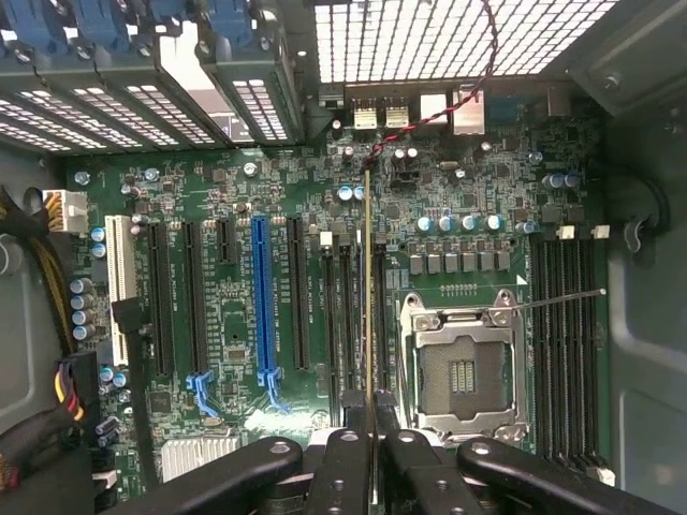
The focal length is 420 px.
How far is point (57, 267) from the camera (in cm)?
23.7
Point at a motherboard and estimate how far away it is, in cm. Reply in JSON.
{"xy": [237, 246], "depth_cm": 25.3}
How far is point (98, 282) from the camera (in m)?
0.252
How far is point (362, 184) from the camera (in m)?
0.253
